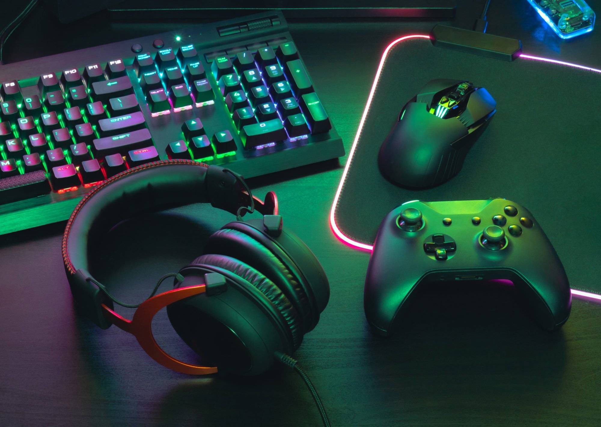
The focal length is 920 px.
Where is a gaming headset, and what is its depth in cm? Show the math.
Pixel: (217, 284)
Endpoints: (78, 204), (313, 327)
Span in the image = √((313 - 78)² + (327 - 204)²) = 265 px
True span ≈ 19.3 cm
Depth = focal length × true span / span in the image = 920 × 19.3 / 265 = 67.0 cm
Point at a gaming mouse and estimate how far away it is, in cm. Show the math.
Pixel: (434, 133)
Endpoints: (390, 179), (480, 87)
Span in the image = √((480 - 390)² + (179 - 87)²) = 129 px
True span ≈ 11.4 cm
Depth = focal length × true span / span in the image = 920 × 11.4 / 129 = 81.3 cm
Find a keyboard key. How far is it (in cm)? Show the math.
Pixel: (121, 142)
Endpoints: (92, 149), (150, 136)
Span in the image = √((150 - 92)² + (149 - 136)²) = 59 px
True span ≈ 5.1 cm
Depth = focal length × true span / span in the image = 920 × 5.1 / 59 = 79.5 cm
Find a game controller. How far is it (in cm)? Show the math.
Pixel: (462, 258)
Endpoints: (370, 256), (560, 261)
Span in the image = √((560 - 370)² + (261 - 256)²) = 190 px
True span ≈ 15.0 cm
Depth = focal length × true span / span in the image = 920 × 15.0 / 190 = 72.6 cm
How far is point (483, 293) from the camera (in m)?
0.757
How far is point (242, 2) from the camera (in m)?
0.948
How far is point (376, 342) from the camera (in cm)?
72.6
